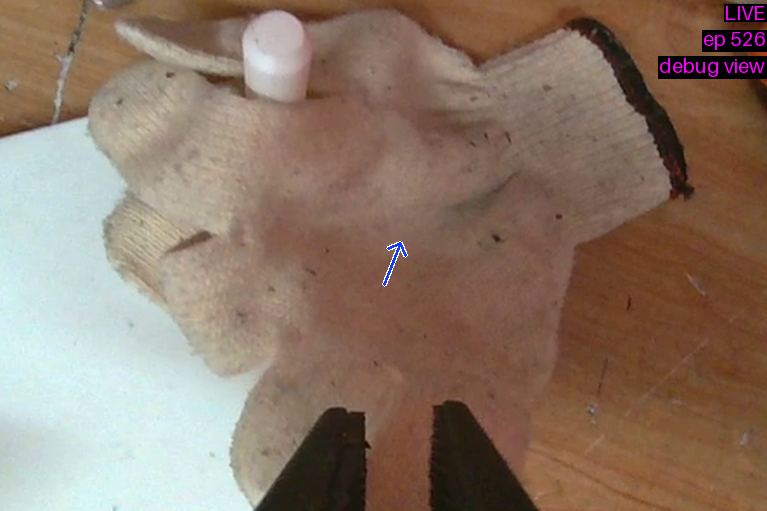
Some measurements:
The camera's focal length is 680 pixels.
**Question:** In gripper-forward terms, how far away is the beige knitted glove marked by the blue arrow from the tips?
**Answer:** 0.077 m.

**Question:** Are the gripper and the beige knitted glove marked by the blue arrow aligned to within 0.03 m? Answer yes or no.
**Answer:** Yes.

